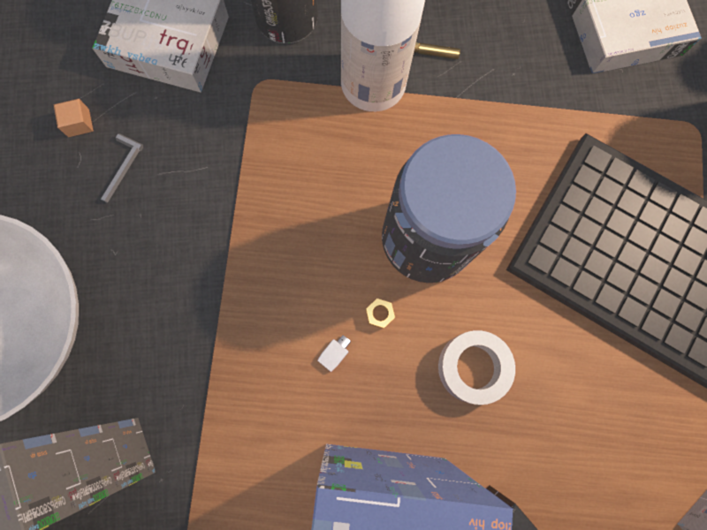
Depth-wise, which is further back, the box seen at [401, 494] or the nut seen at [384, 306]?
the nut
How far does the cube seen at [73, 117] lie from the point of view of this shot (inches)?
17.1 inches
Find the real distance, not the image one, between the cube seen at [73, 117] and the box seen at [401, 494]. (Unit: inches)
14.7 inches
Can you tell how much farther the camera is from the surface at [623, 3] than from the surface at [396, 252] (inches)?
2.8 inches
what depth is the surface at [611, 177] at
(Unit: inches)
17.2 inches
